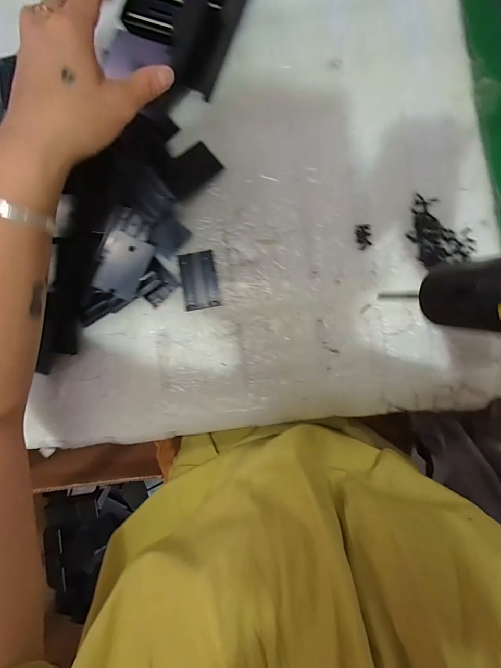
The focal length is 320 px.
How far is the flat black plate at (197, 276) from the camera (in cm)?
30.7
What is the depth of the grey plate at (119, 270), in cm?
28.9
